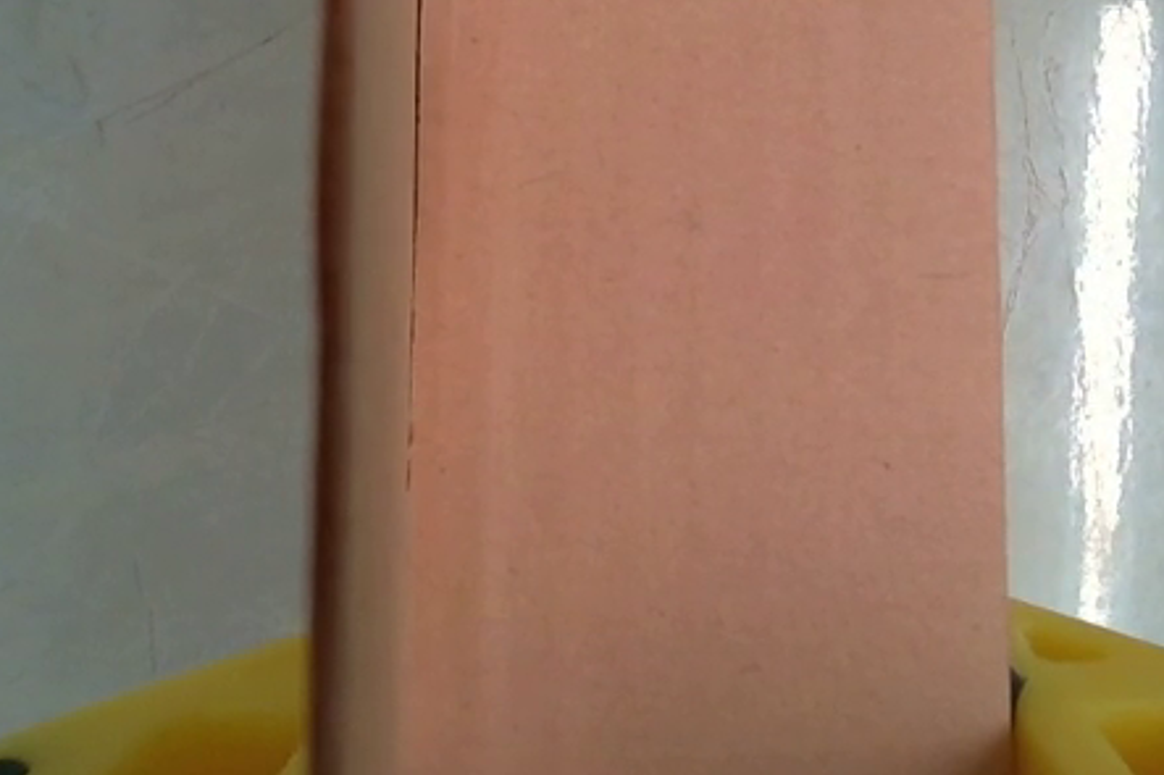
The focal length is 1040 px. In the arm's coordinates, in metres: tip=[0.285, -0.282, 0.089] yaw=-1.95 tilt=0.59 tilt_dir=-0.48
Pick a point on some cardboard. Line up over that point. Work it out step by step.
Cardboard: at (663, 516)
Going straight down, the gripper lands at: (701, 653)
Offset right in the image ≈ -0.004 m
Offset up in the image ≈ 0.016 m
Image right, in the arm's axes = (cos(yaw), sin(yaw)) = (cos(-1.95), sin(-1.95)) = (-0.370, -0.929)
Image up, in the arm's axes = (-sin(yaw), cos(yaw)) = (0.929, -0.370)
Move = offset right × image right + offset up × image up = -0.004 × (-0.370, -0.929) + 0.016 × (0.929, -0.370) = (0.016, -0.002) m
New position = tip + move = (0.285, -0.282) + (0.016, -0.002) = (0.301, -0.284) m
Distance to move = √(0.016² + (-0.002)²) = 0.016 m
Lined up already (within 0.02 m)? 0.016 < 0.02, so yes
